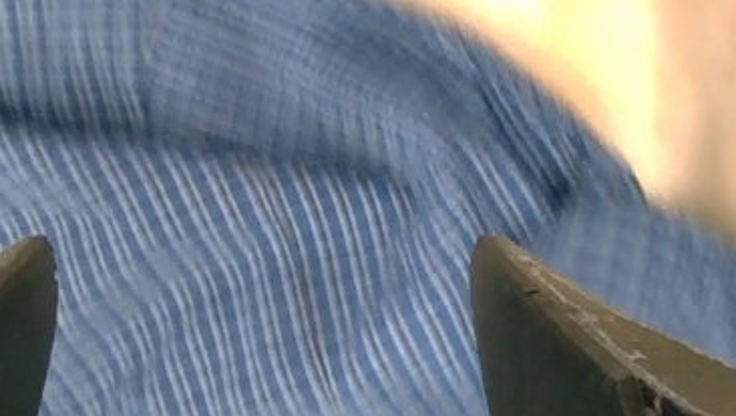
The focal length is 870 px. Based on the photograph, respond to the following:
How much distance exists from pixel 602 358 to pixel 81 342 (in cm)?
25.7

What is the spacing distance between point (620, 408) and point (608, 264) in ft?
0.64

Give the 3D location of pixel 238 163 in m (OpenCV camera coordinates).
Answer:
(-0.046, -0.016, 0.301)

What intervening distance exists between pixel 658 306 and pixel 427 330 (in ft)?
0.25

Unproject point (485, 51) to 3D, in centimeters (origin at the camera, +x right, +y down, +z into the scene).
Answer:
(3.8, -5.2, 28.8)

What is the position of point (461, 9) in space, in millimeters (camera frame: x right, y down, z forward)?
(30, -66, 287)

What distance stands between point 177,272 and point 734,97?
195mm

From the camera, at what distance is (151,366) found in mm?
317

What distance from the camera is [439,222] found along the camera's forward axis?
0.30m

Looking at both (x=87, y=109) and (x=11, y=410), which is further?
(x=87, y=109)

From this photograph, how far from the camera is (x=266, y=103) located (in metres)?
0.30

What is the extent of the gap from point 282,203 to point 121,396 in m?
0.10

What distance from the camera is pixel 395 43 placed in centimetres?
29.0

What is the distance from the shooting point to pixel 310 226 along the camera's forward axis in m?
0.30

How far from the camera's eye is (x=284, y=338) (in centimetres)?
31.1

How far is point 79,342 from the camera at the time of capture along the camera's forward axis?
12.46 inches

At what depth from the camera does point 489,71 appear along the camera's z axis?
0.29 m

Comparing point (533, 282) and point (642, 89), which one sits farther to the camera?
point (642, 89)

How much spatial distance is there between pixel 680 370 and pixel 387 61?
20.9 centimetres

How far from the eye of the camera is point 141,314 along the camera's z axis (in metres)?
0.31
